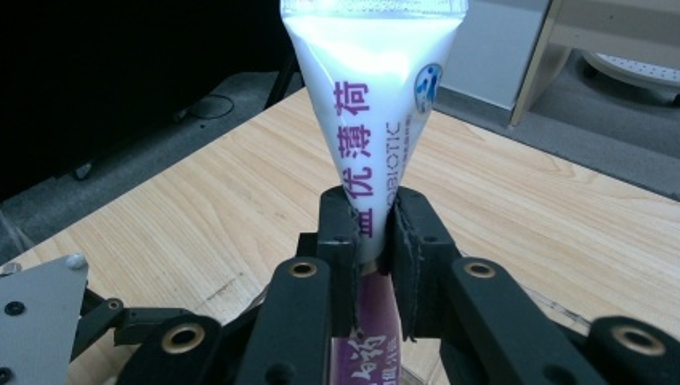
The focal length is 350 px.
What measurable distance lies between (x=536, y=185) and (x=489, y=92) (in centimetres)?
115.5

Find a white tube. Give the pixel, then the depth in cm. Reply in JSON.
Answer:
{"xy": [369, 89], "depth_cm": 7.7}

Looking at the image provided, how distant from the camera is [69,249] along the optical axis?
27.3 cm

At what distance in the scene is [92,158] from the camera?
1.28 metres

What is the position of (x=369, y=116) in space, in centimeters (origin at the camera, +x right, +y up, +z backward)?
(0.7, 1.7, -7.9)

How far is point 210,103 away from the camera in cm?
164.2

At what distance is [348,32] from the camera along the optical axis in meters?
0.08

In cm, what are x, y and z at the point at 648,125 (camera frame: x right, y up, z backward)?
(113.2, 24.3, -126.7)

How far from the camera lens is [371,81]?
77 millimetres

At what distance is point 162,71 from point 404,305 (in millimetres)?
1516

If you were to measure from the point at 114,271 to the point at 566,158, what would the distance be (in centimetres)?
133.0

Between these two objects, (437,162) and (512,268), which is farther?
(437,162)

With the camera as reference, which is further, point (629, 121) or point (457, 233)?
point (629, 121)

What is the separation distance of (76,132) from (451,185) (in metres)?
1.36

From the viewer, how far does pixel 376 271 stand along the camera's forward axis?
93 mm

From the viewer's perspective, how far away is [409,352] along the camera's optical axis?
20.3 centimetres

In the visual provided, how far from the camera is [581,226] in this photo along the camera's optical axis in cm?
26.4

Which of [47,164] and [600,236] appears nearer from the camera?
[600,236]
